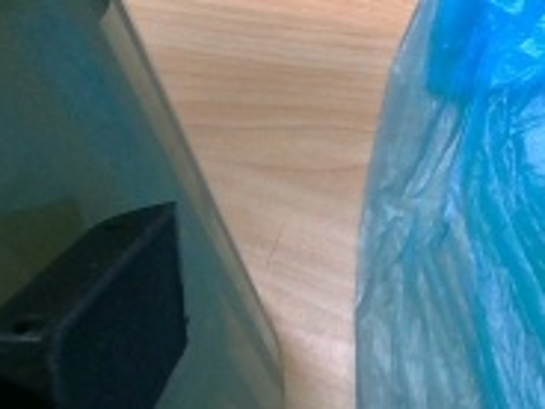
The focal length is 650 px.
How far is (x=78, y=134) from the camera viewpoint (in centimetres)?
8.7

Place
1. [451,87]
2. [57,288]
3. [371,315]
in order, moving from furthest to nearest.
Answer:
[451,87], [371,315], [57,288]

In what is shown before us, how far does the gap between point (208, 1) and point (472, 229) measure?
20.4cm

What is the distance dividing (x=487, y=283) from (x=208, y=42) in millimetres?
190

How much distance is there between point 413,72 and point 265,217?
0.086 m

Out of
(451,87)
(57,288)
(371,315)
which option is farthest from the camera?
(451,87)

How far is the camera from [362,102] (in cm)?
25.6

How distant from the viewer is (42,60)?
0.081 meters

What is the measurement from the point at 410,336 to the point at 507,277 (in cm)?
3.4

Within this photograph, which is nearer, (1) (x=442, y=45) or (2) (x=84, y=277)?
(2) (x=84, y=277)

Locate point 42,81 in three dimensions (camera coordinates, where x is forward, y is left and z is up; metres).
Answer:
(0.082, 0.027, 0.015)

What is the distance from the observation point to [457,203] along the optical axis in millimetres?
209

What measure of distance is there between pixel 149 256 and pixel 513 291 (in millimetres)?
130

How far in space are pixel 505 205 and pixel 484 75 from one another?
5.6 centimetres

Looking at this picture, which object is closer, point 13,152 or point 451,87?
point 13,152

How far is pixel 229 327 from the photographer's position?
0.142 m

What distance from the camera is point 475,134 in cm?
21.8

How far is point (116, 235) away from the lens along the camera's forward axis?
0.088m

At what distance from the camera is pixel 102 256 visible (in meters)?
0.082

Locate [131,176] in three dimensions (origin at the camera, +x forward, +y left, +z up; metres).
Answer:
(0.096, 0.020, 0.004)

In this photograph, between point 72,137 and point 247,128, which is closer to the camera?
point 72,137

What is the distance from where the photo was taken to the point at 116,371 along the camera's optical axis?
7.8cm

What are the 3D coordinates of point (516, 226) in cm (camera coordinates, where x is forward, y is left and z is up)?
(19.3, -7.6, -0.7)
